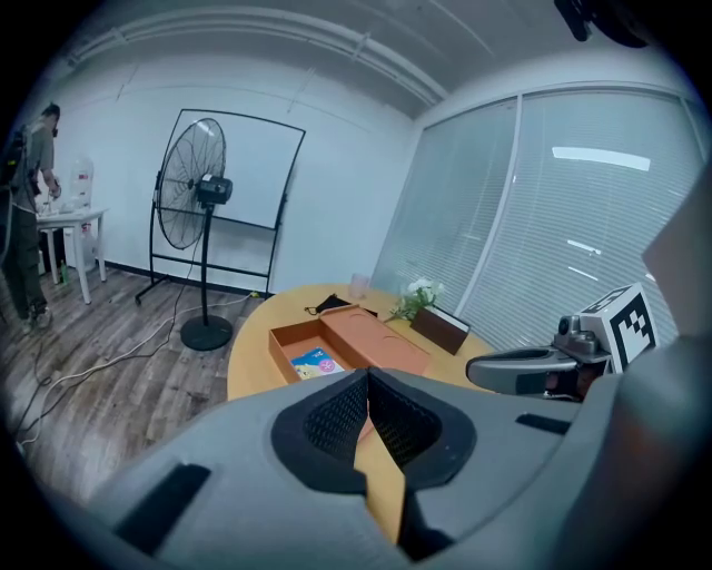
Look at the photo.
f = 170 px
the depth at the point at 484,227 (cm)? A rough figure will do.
Close to 83 centimeters.
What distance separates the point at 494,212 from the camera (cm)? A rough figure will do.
Close to 77 centimeters.
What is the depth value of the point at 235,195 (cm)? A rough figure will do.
111 centimeters.
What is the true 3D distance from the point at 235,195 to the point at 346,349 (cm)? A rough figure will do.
155 centimeters or so.
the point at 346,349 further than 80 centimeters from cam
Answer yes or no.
no
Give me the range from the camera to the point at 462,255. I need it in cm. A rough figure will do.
It's about 94 centimeters away.
